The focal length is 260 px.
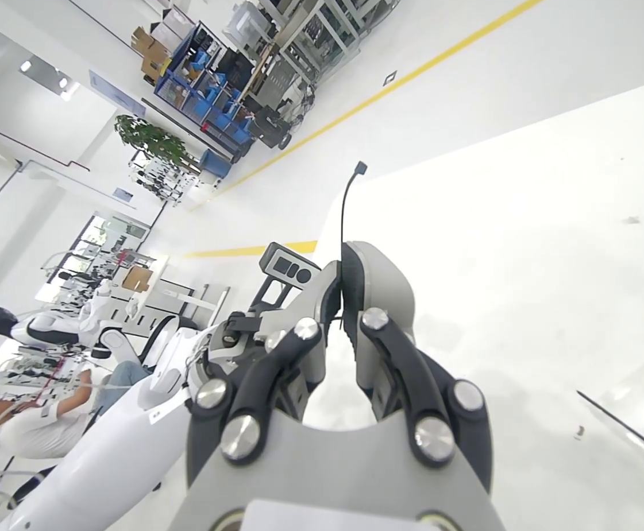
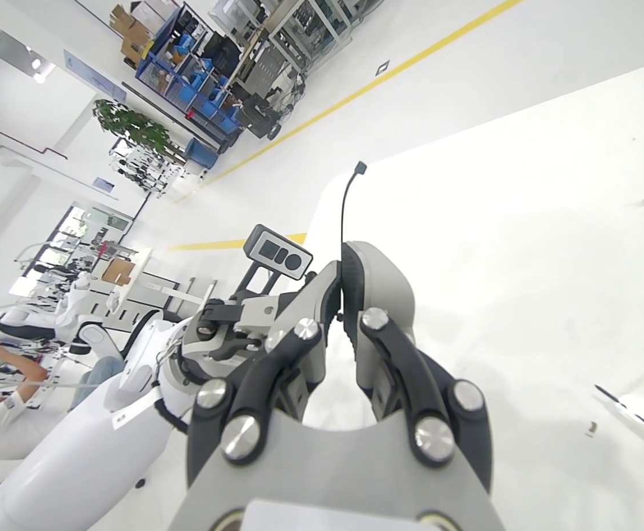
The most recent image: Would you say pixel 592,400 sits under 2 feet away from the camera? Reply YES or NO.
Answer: YES
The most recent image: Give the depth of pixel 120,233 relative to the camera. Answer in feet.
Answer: 18.4
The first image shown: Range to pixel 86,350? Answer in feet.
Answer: 8.0
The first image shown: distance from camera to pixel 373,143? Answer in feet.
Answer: 6.6
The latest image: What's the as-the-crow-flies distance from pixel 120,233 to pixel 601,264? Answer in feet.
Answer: 22.9
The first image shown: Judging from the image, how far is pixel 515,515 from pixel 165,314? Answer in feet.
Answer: 12.0
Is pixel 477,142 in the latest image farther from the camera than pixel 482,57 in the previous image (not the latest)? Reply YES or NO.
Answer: NO
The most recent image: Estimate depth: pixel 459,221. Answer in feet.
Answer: 1.1
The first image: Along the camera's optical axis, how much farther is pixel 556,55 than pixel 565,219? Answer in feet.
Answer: 2.8
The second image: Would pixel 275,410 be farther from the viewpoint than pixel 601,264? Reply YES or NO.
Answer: NO
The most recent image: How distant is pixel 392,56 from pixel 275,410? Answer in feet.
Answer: 9.6
